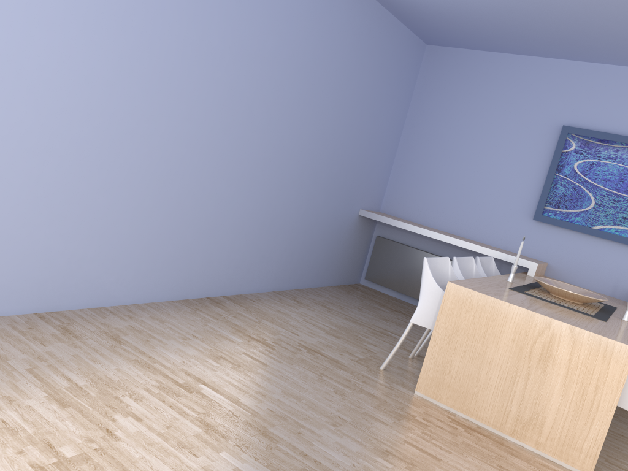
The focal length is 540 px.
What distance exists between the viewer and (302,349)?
11.6ft

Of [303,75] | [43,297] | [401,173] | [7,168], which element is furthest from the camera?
[401,173]

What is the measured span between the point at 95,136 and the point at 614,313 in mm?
3535

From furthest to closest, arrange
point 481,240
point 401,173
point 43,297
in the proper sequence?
1. point 401,173
2. point 481,240
3. point 43,297

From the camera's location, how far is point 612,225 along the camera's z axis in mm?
4747

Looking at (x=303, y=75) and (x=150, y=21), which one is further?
(x=303, y=75)

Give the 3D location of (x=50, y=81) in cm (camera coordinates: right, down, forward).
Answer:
(-131, -76, 270)

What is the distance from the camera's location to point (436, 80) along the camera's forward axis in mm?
5743

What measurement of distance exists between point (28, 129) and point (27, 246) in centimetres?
62

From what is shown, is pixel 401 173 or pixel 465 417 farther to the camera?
pixel 401 173

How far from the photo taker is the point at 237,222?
416 centimetres

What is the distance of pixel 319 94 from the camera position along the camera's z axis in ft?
14.8

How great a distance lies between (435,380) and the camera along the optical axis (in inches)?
127

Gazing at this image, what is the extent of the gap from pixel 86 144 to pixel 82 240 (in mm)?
550

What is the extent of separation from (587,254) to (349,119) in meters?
2.48

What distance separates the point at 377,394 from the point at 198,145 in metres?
1.95

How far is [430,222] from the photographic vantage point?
573 cm

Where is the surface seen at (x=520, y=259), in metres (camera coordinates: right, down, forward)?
(1.82, 0.21, 4.78)

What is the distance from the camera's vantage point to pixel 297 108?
435cm

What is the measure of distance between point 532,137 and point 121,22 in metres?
3.87

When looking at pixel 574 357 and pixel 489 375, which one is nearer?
pixel 574 357

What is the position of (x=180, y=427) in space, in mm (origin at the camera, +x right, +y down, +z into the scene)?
(-551, 794, 2246)

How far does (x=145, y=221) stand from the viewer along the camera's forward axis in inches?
135
